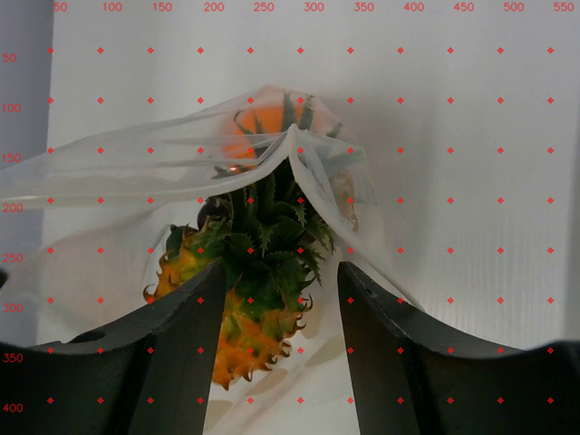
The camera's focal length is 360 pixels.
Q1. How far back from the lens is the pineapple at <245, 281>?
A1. 20.3 centimeters.

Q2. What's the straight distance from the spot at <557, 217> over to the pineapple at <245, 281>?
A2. 19.6 centimeters.

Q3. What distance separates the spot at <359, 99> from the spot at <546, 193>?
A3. 14.9 centimeters.

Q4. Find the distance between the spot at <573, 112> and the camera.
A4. 21.5 centimeters.

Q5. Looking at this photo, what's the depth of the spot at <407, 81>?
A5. 26.8 centimeters.

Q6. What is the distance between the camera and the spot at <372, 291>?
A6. 10.8 centimeters.

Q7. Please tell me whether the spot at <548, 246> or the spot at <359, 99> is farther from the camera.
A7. The spot at <359, 99>.

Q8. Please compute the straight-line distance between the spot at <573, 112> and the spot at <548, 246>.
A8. 8.3 centimeters.

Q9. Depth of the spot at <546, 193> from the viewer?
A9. 22.1 centimeters.

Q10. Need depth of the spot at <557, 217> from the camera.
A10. 21.8 centimeters.

